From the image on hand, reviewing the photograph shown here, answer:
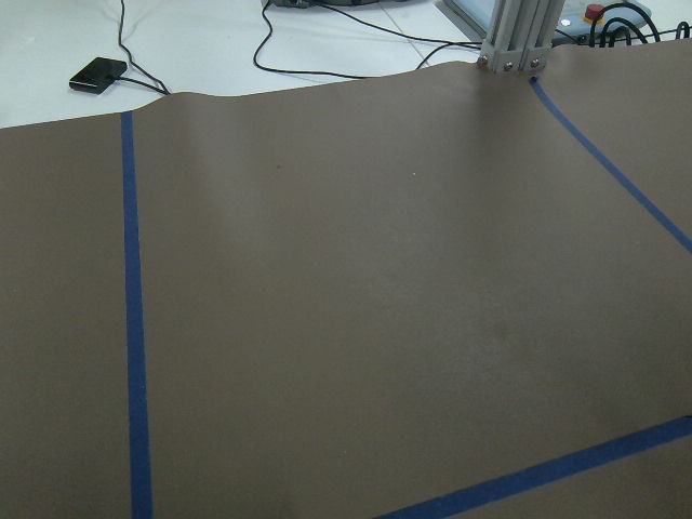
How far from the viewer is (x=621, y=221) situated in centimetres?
39.2

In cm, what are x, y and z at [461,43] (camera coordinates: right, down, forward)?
(18.2, -34.6, 79.6)

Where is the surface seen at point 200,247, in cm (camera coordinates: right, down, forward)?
(-10.5, -1.1, 36.3)

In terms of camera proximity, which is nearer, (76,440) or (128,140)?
(76,440)

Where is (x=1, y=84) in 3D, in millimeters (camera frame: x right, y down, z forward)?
(-474, -243, 685)

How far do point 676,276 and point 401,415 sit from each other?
0.757 feet

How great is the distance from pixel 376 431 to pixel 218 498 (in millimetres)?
89

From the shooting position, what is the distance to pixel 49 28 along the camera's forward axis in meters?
0.80

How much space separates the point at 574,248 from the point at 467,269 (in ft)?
0.28

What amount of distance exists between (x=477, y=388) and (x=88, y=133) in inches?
15.34

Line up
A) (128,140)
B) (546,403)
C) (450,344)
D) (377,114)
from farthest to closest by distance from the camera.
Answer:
(377,114), (128,140), (450,344), (546,403)

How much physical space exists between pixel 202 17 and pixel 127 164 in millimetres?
530

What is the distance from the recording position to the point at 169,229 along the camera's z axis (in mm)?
373

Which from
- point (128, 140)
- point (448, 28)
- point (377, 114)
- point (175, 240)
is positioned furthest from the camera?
point (448, 28)

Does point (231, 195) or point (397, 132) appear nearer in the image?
point (231, 195)

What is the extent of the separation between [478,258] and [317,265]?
0.382ft

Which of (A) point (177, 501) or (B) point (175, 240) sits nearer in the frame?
(A) point (177, 501)

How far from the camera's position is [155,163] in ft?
1.38

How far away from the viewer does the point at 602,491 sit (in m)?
0.26

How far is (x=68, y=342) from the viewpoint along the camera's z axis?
0.31 metres

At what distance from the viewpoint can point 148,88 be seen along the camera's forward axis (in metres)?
0.69

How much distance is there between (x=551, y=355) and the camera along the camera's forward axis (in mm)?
313

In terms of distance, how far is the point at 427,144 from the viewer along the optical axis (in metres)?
0.45
